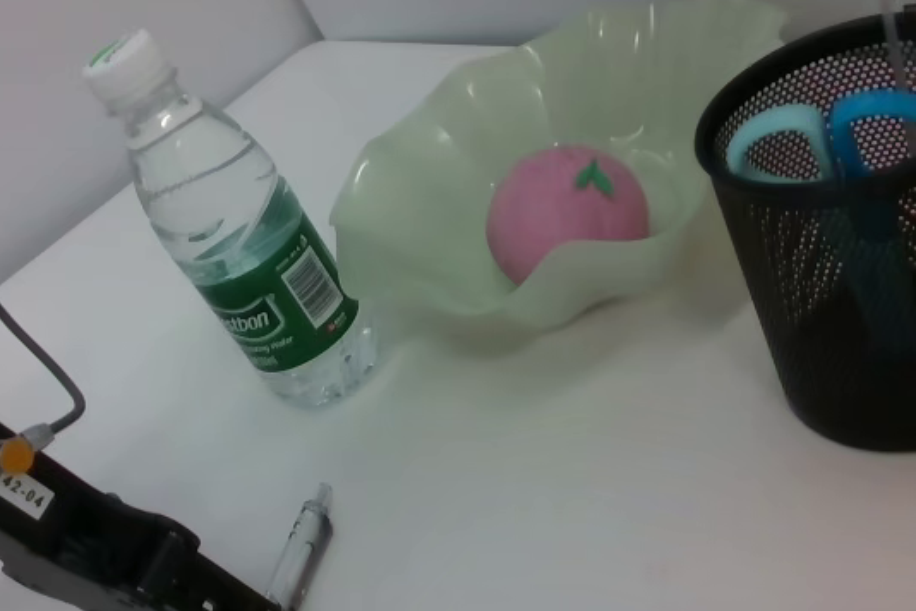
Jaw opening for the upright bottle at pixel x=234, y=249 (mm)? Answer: 58 millimetres
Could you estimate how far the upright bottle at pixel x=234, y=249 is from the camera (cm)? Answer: 42.9 centimetres
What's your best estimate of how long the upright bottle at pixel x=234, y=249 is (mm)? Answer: 180 millimetres
